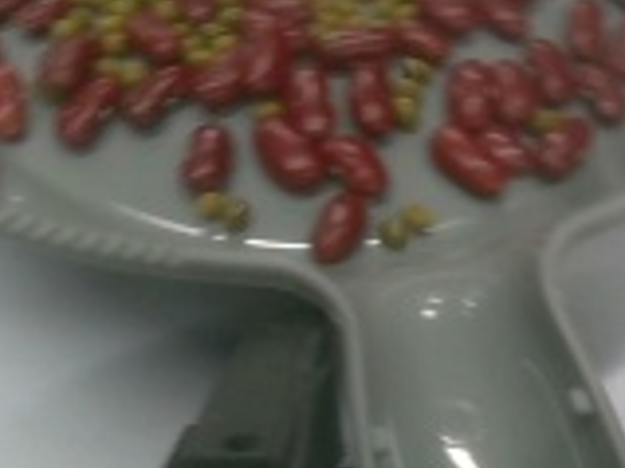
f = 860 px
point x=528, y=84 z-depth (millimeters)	184
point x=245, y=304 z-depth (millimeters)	161
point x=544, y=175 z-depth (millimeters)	173
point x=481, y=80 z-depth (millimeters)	185
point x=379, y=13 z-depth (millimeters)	200
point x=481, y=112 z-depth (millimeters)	179
